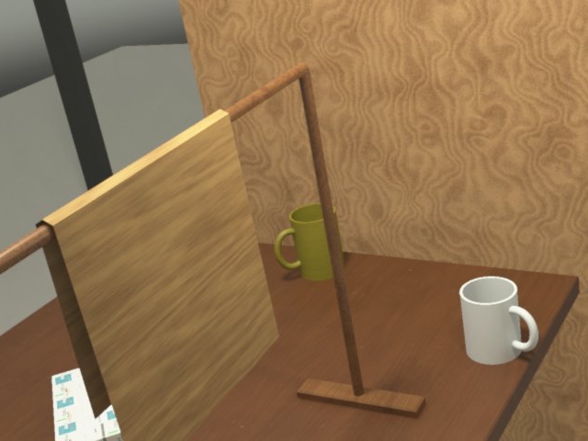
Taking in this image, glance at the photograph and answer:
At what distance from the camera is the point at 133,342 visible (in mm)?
688

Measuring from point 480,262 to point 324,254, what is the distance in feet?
1.286

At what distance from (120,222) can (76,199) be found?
0.044 m

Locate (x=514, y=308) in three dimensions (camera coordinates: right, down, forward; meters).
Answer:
(0.267, 0.107, 1.074)

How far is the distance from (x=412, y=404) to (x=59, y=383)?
48.3 centimetres

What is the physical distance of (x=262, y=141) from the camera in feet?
5.812

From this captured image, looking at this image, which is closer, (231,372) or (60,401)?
(231,372)

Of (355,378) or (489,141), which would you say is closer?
(355,378)

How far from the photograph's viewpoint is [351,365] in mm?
1057

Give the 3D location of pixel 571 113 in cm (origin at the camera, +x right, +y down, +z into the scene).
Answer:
(44.6, -17.2, 141.8)

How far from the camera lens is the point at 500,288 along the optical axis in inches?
44.46

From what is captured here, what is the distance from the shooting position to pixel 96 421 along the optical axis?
3.615 feet

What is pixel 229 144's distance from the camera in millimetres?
792

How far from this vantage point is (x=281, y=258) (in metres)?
1.380

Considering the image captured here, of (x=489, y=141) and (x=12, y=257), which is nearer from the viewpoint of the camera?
(x=12, y=257)

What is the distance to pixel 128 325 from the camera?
68.2 cm

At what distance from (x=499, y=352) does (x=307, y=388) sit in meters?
0.243

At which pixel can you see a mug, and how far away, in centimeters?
(494,321), 108.0 centimeters
